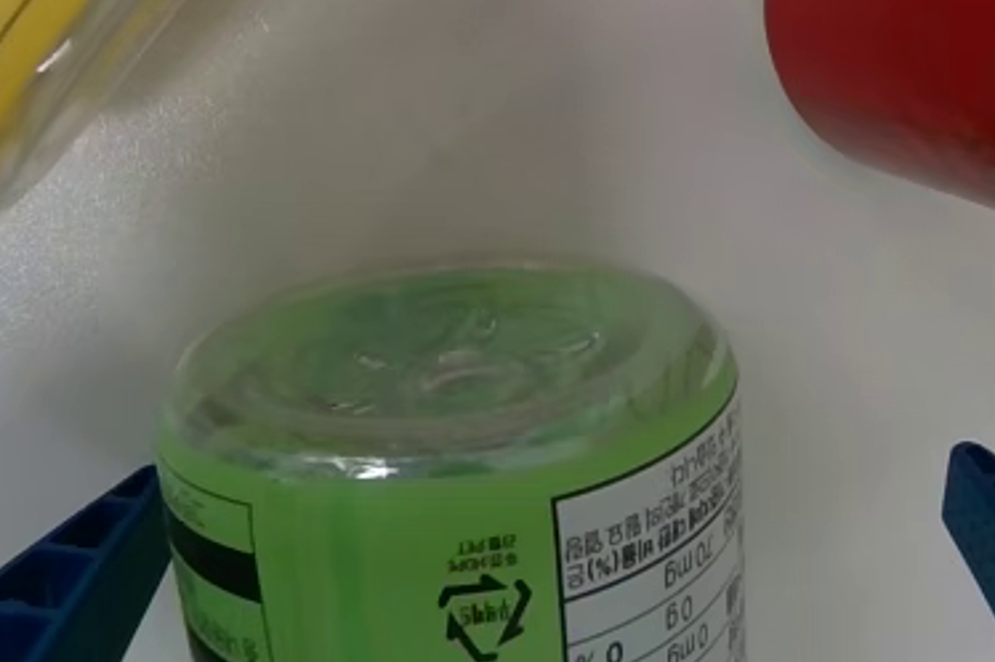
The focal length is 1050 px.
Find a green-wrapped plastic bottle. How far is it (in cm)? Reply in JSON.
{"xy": [461, 660], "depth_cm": 9.0}
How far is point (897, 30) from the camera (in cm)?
11.6
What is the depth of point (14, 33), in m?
0.07
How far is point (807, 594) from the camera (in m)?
0.18
